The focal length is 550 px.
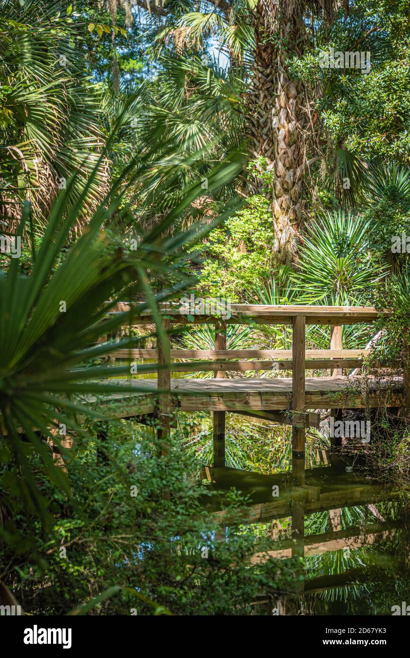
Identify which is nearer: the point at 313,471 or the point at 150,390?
the point at 150,390

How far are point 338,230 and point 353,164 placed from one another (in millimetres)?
1995

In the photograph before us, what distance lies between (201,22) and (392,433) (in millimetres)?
9812

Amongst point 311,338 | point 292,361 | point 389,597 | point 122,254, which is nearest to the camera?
point 122,254

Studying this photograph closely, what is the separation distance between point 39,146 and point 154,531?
5.18 meters

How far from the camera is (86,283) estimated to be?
1.42m

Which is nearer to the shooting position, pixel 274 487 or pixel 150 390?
pixel 150 390

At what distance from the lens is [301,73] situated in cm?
788

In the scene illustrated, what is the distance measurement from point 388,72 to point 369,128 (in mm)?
618

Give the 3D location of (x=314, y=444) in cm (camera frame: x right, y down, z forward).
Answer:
(154, 162, 777)

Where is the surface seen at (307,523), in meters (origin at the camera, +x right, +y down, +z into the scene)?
(0.88, 1.67, 4.73)

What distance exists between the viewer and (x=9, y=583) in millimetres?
2963

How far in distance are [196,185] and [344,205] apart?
953cm

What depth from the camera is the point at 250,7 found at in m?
10.6

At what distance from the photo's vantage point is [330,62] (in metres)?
7.49

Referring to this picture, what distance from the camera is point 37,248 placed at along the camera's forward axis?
4289 mm

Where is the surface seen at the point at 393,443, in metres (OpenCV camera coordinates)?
(1.92, 1.17, 5.63)

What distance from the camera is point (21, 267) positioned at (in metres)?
3.33

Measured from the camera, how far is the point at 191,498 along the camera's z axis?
10.8 feet

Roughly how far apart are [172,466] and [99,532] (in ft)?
2.19

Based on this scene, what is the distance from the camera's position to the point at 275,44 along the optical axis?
928 centimetres

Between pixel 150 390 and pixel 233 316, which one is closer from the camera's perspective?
pixel 150 390

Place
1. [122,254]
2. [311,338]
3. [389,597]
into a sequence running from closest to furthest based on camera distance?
[122,254] → [389,597] → [311,338]
